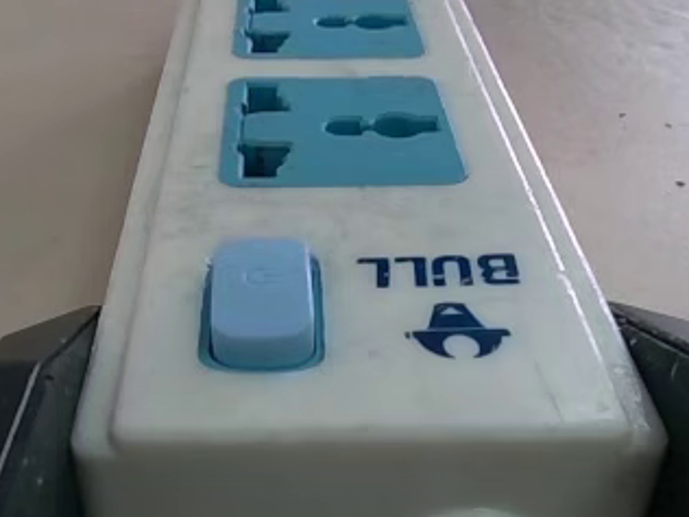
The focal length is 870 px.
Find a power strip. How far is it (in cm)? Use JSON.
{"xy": [363, 378], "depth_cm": 8.5}
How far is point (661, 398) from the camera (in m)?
0.082
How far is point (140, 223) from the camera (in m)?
0.109
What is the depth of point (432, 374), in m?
0.085
